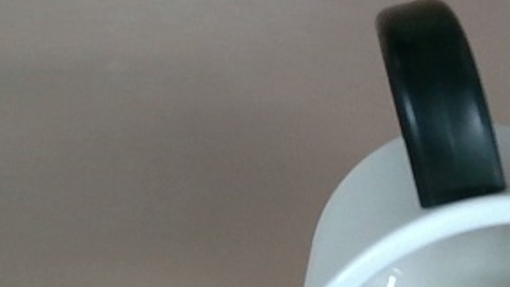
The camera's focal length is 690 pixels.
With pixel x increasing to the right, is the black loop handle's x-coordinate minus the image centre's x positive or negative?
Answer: positive
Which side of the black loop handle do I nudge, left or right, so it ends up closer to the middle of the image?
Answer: right
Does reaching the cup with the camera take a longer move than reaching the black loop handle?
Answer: yes
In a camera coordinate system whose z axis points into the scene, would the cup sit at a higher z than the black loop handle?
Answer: yes
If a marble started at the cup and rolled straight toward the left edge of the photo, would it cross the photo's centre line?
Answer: yes
